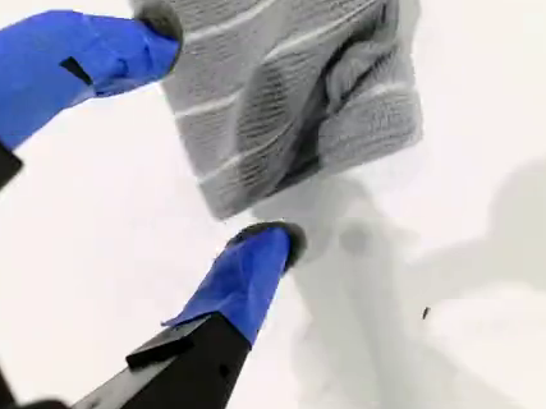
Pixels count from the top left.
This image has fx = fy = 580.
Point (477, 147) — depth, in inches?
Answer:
About 7.1 inches.
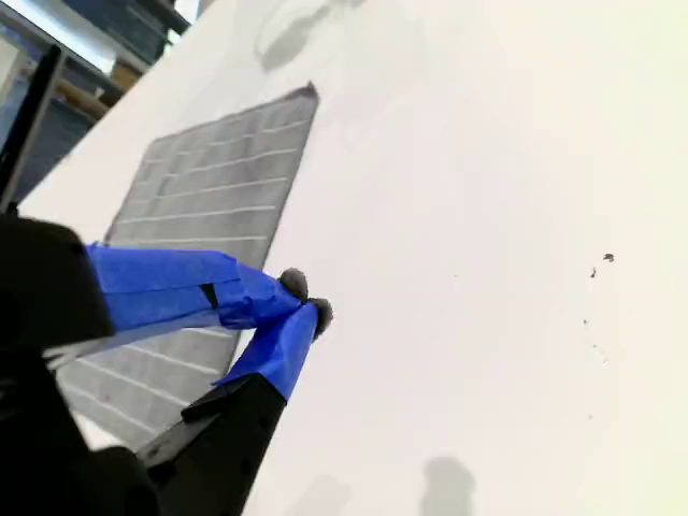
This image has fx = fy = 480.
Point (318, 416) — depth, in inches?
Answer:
About 9.3 inches.
